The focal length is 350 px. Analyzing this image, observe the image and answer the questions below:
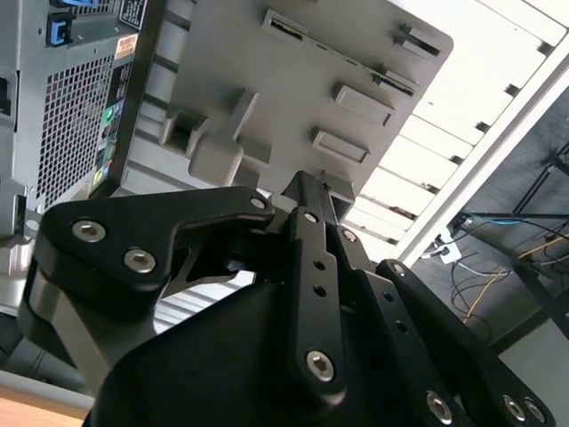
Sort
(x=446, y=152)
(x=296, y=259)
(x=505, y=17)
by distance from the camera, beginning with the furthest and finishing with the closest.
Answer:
(x=446, y=152) > (x=505, y=17) > (x=296, y=259)

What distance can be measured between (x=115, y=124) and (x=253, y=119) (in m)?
0.132

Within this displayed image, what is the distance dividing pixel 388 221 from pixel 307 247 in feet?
1.095

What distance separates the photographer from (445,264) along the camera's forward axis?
1.467m

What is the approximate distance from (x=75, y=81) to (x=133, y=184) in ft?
0.590

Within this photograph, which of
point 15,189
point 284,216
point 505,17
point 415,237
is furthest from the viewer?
point 415,237

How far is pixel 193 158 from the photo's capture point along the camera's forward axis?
0.738 ft

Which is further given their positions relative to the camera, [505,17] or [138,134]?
[138,134]

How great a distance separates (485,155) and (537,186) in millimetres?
1082

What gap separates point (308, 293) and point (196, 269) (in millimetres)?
42

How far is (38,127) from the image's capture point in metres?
0.213

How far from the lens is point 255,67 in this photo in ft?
1.057

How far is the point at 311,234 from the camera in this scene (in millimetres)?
116

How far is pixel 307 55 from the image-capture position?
0.315 m

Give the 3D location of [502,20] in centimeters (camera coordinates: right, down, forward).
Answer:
(19.0, -16.5, 30.1)

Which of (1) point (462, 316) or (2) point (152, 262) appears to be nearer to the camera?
(2) point (152, 262)

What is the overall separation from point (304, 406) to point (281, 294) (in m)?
0.031

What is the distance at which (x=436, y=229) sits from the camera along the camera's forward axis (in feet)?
1.365

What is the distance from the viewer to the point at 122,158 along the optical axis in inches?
14.33

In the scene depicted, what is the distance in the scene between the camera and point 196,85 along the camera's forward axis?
33.4cm

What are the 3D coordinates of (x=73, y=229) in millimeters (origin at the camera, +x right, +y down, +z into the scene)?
(-44, 4, 74)

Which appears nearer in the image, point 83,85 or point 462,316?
point 83,85

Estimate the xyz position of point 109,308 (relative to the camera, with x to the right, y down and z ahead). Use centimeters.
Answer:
(-3.5, 2.0, 7.1)
